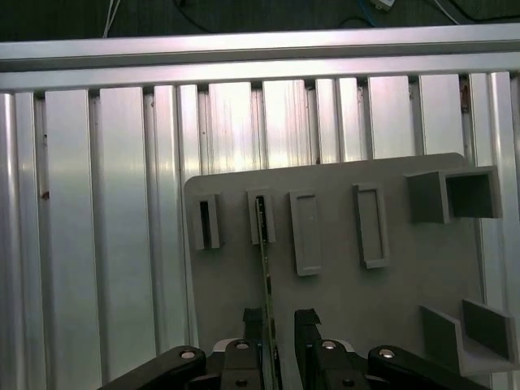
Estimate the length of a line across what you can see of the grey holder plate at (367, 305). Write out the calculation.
Actual size ≈ 20.7 cm
Edge pixels: (193, 287), (477, 260)
Size in the image = √((477 − 193)² + (287 − 260)²) = 285 px
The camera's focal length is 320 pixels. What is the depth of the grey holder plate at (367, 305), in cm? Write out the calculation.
Depth = focal length × actual size / size in the image = 320 × 20.7 / 285 = 23.2 cm
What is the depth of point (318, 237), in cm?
22.0
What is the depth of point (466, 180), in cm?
21.6
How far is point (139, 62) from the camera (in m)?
0.239
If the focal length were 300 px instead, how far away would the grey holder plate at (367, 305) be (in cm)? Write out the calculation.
Depth = focal length × actual size / size in the image = 300 × 20.7 / 285 = 21.8 cm
